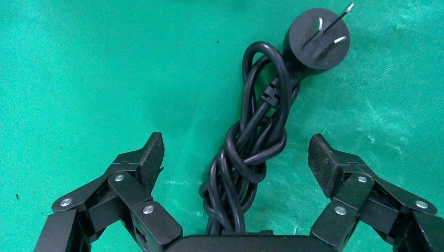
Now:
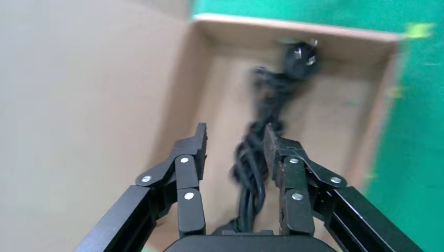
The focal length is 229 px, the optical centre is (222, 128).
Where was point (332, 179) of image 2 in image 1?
on the gripper
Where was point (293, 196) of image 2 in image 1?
on the gripper
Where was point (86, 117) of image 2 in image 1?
out of view
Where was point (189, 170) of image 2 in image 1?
on the gripper
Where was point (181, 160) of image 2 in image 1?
on the gripper
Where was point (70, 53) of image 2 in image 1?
out of view
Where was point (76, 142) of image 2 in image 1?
out of view
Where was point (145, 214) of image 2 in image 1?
on the gripper
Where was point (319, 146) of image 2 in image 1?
out of view
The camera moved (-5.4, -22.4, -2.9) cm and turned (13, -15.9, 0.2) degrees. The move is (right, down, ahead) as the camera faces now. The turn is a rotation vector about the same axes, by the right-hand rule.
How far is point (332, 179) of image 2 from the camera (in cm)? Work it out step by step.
In image 1: it moves with the camera, so can't triangulate
Estimated depth ≈ 10.5 cm
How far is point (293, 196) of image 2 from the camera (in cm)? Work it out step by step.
In image 1: it moves with the camera, so can't triangulate
Estimated depth ≈ 9.2 cm
